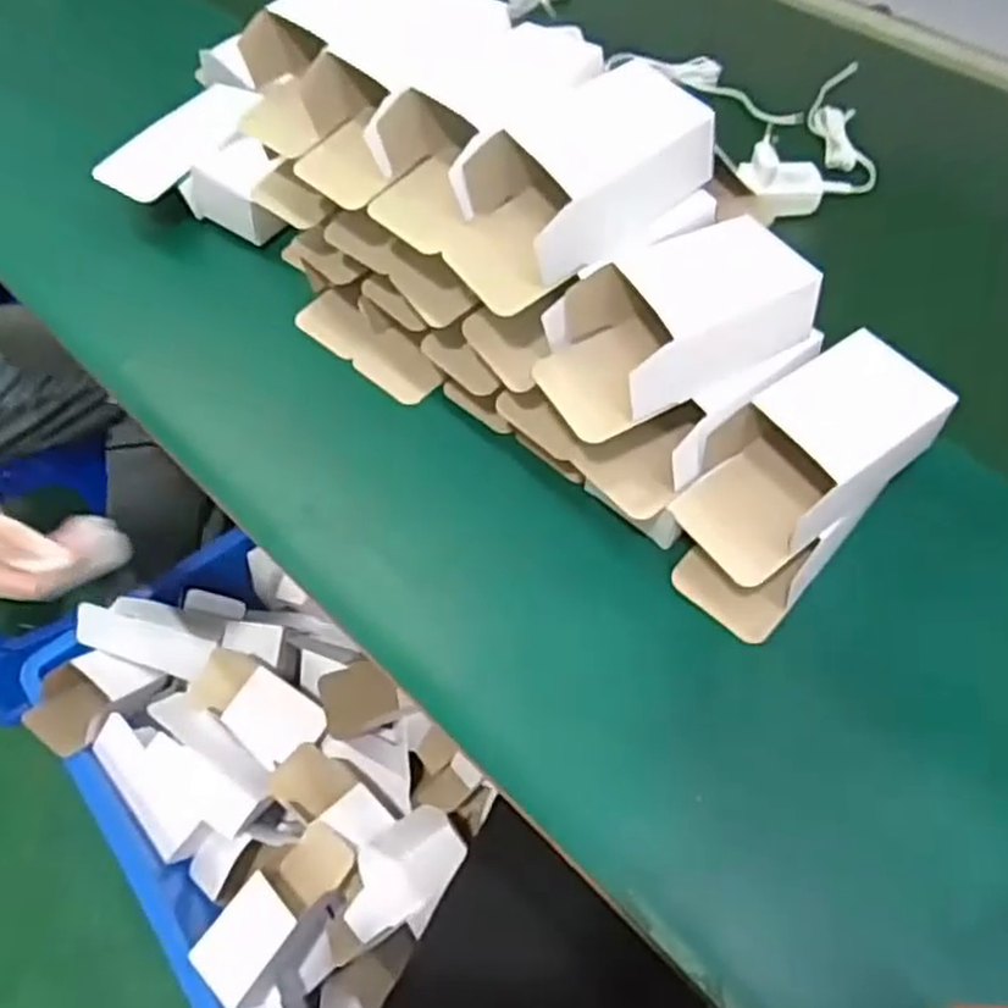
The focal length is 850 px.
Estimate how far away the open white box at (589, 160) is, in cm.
45.3
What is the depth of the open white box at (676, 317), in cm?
45.3
